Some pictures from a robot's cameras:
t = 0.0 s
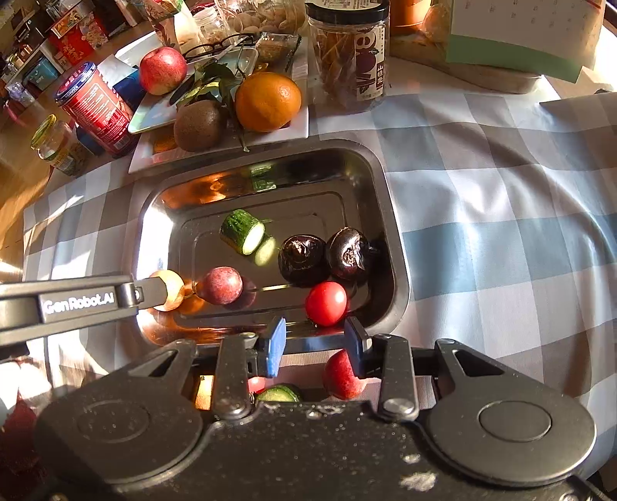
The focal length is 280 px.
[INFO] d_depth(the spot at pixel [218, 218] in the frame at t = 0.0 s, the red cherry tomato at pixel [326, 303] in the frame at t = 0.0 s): 8 cm
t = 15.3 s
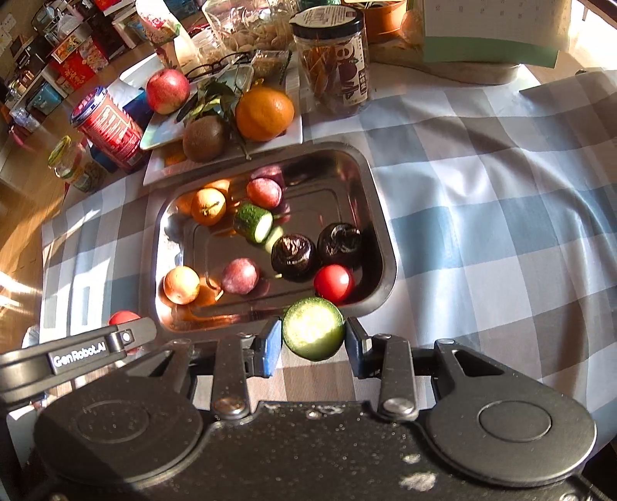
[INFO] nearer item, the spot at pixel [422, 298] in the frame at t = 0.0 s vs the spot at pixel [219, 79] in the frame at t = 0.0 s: The spot at pixel [422, 298] in the frame at t = 0.0 s
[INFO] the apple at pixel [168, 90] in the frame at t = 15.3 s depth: 35 cm
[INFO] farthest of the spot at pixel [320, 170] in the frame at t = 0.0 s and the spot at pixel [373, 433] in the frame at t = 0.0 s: The spot at pixel [320, 170] in the frame at t = 0.0 s
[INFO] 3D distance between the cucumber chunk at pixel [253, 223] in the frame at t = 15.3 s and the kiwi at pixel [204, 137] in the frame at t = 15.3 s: 13 cm
